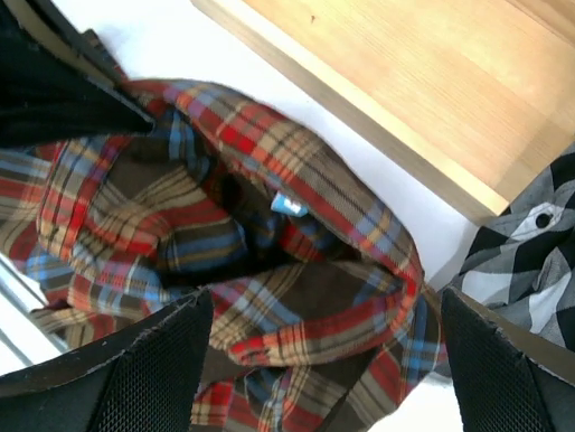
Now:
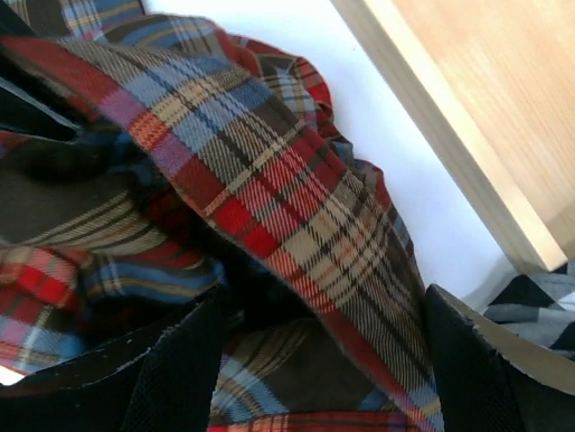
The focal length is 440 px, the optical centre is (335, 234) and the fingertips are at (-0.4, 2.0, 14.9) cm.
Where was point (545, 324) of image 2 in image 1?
[504, 254]
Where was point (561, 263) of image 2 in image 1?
[505, 207]
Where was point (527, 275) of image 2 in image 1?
[484, 226]
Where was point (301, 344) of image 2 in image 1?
[301, 273]
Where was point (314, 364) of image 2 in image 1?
[313, 285]
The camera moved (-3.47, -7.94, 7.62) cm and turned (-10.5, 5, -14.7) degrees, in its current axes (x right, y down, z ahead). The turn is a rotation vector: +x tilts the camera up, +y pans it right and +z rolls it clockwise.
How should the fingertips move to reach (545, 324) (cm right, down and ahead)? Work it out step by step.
Match in image 1: (504, 254)
Lens distortion: small
Without the rotation = (504, 254) rotated by (10.5, -5, 14.7) degrees = (462, 211)
Shift in y = 211 - 324 = -113 px
Pixels from centre = 211 - 234 = -23 px
Depth = (focal length * move down - pixels from centre * move ahead) / shift = (440 * (-7.94) - (-23) * 7.62) / (-113) = (-3493.6 - (-175.26)) / (-113) = -3318.34 / (-113) = 29.4 cm
Right of the camera: about 14.2 cm
Down from the camera: about 6.1 cm
From the fingertips = (right, down, depth) - fingertips = (14.2, 6.1, 29.4) - (-0.4, 2.0, 14.9) = (14.6, 4.1, 14.5) cm
Between the fingers? no
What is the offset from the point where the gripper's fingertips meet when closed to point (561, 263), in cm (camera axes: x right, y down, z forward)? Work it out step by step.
Match in image 1: (505, 207)
Lens distortion: small
Without the rotation = (505, 207) rotated by (10.5, -5, 14.7) degrees = (477, 167)
Shift in y = 167 - 263 = -96 px
Pixels from centre = 167 - 234 = -67 px
Depth = (focal length * move down - pixels from centre * move ahead) / shift = (440 * (-7.94) - (-67) * 7.62) / (-96) = (-3493.6 - (-510.54)) / (-96) = -2983.06 / (-96) = 31.1 cm
Right of the camera: about 16.2 cm
Down from the camera: about 2.1 cm
From the fingertips = (right, down, depth) - fingertips = (16.2, 2.1, 31.1) - (-0.4, 2.0, 14.9) = (16.6, 0.1, 16.2) cm
Between the fingers? no
